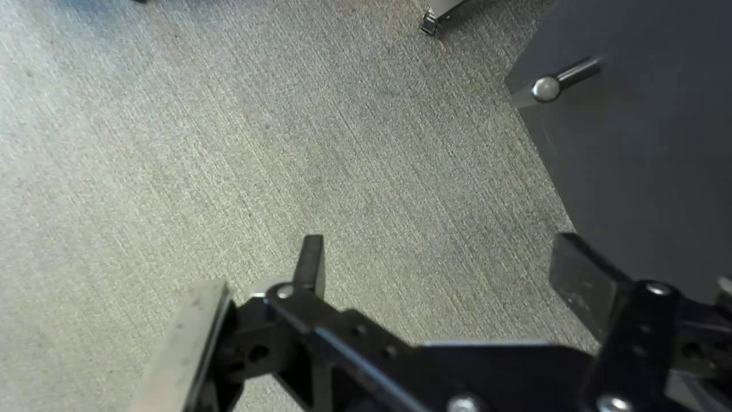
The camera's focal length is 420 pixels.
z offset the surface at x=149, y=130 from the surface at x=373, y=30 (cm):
19.6
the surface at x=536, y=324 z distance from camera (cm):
92.1
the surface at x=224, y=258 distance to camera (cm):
110.3
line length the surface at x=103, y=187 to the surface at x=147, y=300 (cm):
33.5
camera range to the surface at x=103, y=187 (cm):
114.3
